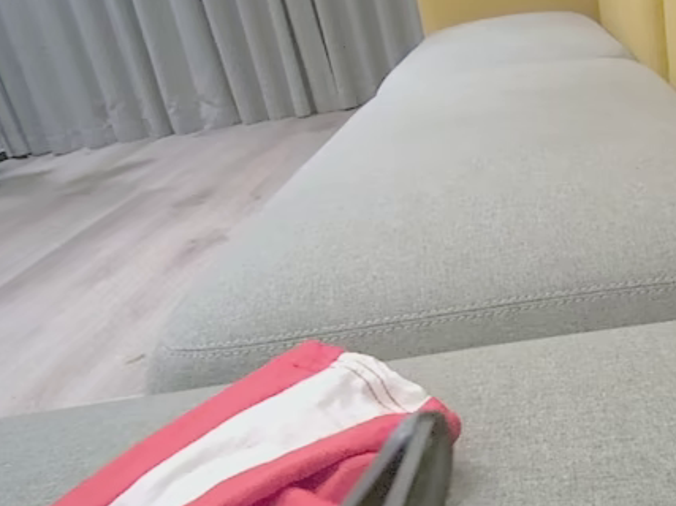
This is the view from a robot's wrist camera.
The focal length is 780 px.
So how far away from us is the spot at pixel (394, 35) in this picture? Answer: 366.3 centimetres.
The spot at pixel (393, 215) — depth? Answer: The camera is 70.5 centimetres from the spot at pixel (393, 215).
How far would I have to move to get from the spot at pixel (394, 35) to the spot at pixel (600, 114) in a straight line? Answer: Close to 281.5 centimetres.
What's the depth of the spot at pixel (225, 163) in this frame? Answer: Estimated at 311.2 centimetres.
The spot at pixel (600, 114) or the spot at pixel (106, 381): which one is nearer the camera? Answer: The spot at pixel (600, 114) is closer to the camera.
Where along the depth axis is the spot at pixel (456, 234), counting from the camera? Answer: The camera is 64.2 centimetres from the spot at pixel (456, 234).
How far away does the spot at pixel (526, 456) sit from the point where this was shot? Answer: Roughly 29.4 centimetres from the viewpoint.
